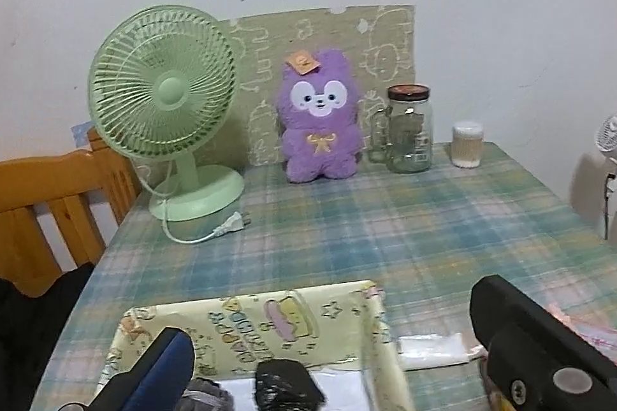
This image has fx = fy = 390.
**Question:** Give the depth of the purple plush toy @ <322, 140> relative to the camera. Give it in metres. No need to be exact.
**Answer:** about 0.62 metres

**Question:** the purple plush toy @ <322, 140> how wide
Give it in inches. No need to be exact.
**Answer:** about 5 inches

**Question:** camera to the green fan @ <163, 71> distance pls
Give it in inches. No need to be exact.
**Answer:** about 17 inches

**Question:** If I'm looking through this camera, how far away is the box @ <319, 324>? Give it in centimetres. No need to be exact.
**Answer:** about 29 centimetres

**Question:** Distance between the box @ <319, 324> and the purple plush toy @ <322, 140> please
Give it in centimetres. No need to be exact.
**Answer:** about 39 centimetres

